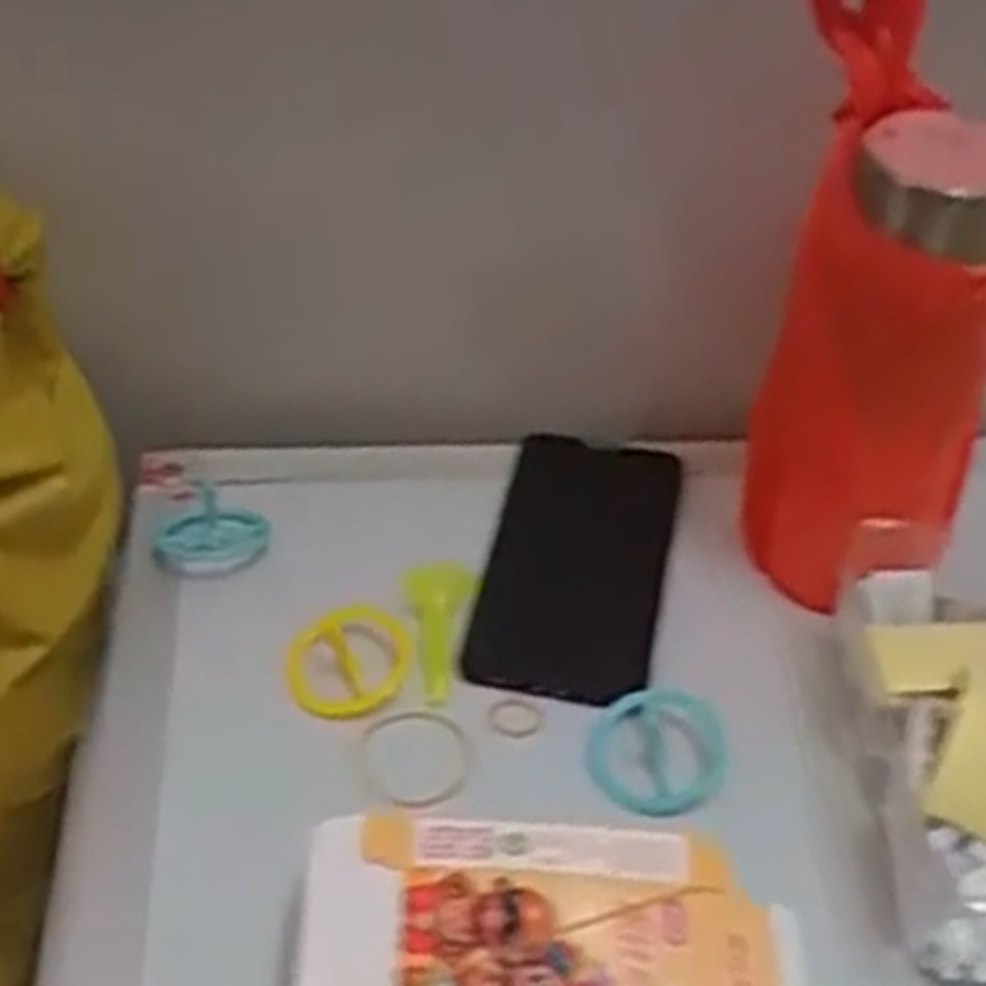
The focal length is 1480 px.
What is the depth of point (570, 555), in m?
0.628
